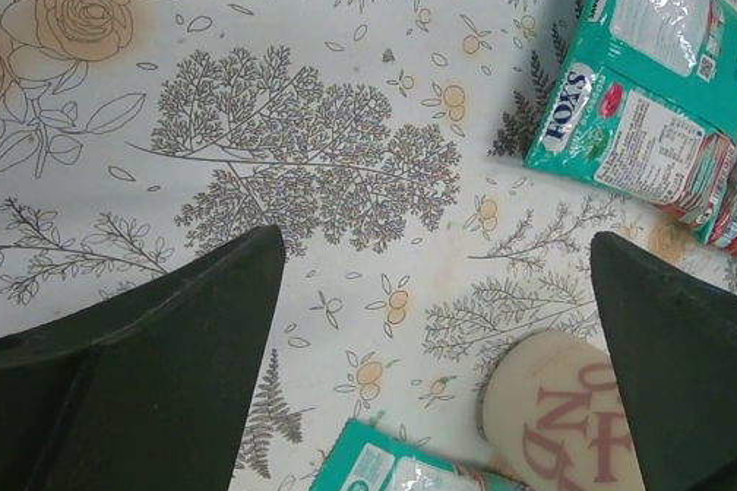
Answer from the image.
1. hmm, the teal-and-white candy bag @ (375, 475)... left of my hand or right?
Left
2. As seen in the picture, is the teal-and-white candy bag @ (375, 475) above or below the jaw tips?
Below
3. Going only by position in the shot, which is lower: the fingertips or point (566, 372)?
Point (566, 372)
